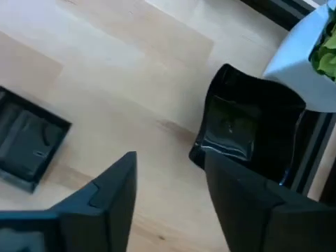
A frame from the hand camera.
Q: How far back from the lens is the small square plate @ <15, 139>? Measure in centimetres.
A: 17.2 centimeters
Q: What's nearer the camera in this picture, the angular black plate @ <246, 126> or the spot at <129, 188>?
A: the spot at <129, 188>
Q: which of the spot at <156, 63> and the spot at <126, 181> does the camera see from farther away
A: the spot at <156, 63>
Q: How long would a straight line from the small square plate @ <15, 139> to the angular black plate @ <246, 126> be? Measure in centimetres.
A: 20.4 centimeters
